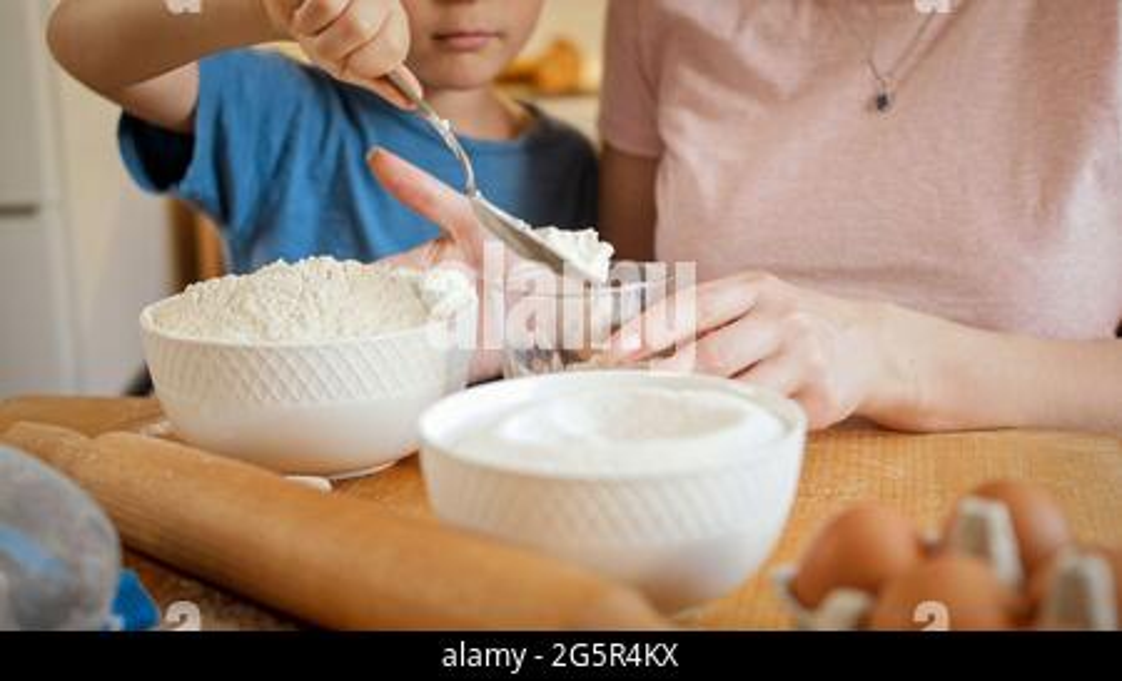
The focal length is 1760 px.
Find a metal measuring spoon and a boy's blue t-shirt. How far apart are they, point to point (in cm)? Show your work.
Metal measuring spoon: at (482, 205), depth ≈ 83.3 cm
Boy's blue t-shirt: at (320, 165), depth ≈ 121.4 cm
Difference in the image plane ≈ 14.1 cm
Depth difference = 121.4 - 83.3 = 38.1 cm
Straight-line distance = √(difference in the image plane² + depth difference²) = √(14.1² + 38.1²) = 40.6 cm
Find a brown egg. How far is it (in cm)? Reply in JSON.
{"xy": [946, 599], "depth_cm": 55.8}
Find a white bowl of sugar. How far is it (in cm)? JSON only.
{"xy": [622, 472], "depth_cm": 59.5}
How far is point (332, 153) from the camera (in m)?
1.213
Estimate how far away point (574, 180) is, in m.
1.266
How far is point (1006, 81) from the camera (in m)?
1.019
